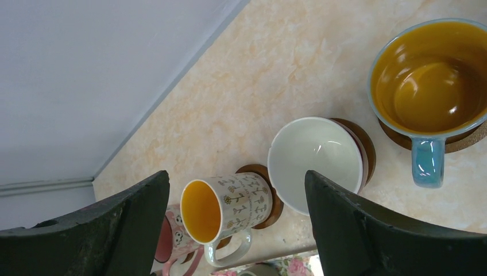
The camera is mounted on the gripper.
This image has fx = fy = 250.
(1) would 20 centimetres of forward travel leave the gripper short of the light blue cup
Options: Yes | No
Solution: No
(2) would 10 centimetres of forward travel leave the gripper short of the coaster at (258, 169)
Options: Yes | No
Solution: Yes
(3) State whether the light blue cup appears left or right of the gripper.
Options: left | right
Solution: right
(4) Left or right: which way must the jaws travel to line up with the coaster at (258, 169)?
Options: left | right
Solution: right
